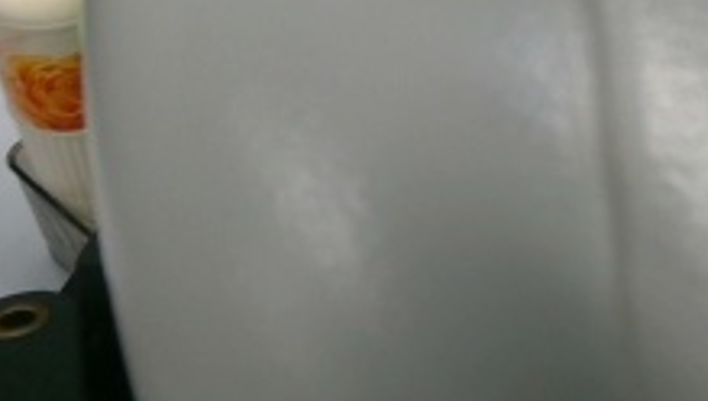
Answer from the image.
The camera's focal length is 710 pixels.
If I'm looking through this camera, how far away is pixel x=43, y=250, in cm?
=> Estimated at 36.9cm.
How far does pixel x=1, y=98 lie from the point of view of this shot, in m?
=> Its depth is about 0.433m.
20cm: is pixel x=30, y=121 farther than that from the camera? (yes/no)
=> Yes.
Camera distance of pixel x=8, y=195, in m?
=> It's about 0.389m away.
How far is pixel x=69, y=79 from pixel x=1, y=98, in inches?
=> Around 8.8in, point to point.
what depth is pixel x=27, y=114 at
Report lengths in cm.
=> Roughly 25.8cm.
